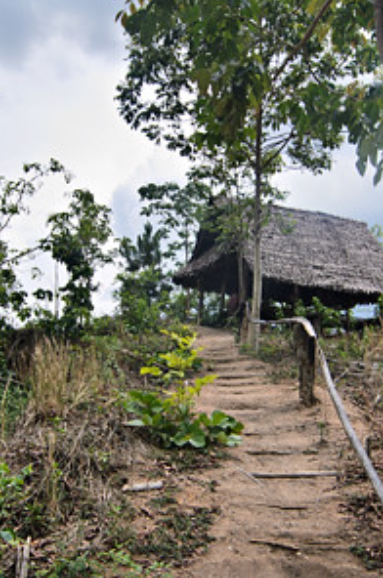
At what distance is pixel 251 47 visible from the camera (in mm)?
3815

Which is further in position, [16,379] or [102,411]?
[16,379]

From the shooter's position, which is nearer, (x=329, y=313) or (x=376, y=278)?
(x=329, y=313)

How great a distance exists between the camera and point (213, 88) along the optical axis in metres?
3.42

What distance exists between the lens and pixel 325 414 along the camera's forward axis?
5.92 meters

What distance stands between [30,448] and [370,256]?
1627 centimetres

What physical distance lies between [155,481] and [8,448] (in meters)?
1.19

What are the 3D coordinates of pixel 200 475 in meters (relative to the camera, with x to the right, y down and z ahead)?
(0.07, 1.60, 4.43)

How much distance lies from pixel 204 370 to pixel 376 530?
6.15 metres

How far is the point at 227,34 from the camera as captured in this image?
10.8ft

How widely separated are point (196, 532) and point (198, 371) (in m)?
5.79

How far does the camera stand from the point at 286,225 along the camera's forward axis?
563 inches

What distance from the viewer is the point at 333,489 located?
13.6 feet

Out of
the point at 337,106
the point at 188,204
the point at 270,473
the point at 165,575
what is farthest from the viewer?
the point at 188,204

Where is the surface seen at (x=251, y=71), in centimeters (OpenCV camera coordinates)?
(34, -123, 326)

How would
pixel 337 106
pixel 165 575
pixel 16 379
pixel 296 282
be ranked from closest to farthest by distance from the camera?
pixel 165 575 → pixel 337 106 → pixel 16 379 → pixel 296 282

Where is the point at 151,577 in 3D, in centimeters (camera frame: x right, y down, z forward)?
(-23, 163, 288)

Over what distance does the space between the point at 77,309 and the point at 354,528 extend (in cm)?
819

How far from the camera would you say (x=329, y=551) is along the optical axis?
10.7 feet

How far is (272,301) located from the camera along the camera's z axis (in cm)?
1808

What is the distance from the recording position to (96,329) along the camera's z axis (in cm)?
1081

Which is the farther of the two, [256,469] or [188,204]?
[188,204]

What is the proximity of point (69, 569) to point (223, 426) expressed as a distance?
2808 mm
